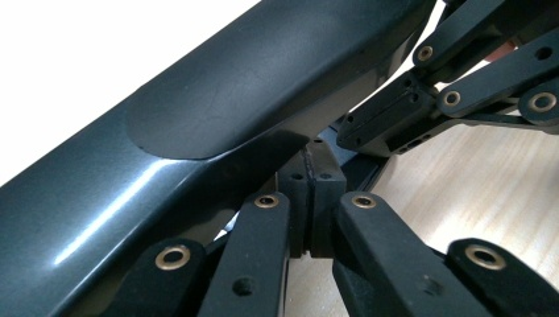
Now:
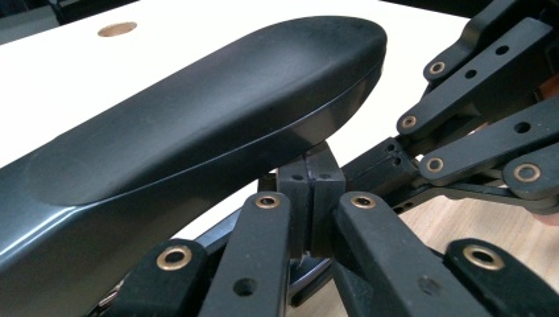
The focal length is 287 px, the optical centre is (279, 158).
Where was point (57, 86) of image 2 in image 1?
[42, 22]
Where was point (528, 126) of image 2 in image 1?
[549, 51]
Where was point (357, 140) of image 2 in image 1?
hidden
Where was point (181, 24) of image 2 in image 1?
out of view
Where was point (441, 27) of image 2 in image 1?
out of view
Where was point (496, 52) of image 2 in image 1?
out of view
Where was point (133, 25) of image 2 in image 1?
out of view
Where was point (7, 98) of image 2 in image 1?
out of view
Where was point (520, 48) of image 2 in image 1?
out of view
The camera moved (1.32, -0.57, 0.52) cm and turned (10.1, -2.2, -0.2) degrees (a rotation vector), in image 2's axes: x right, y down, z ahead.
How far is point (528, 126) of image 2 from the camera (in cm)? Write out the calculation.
In image 1: (549, 51)
Lens distortion: small
With the camera's turn undone = (549, 51) rotated by (-10.1, 2.2, 0.2) degrees = (557, 104)
Parallax in x = 557 - 528 = 29 px
Pixels from centre = 557 - 279 = 278 px
Depth = (focal length * move right - pixels from centre * move ahead) / parallax = (287 * 1.32 - 278 * 0.52) / 29 = (378.84 - 144.56) / 29 = 234.28 / 29 = 8.1 cm
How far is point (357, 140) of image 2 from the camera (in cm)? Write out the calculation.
In image 1: hidden, so can't triangulate
Depth by eye ≈ 18.5 cm
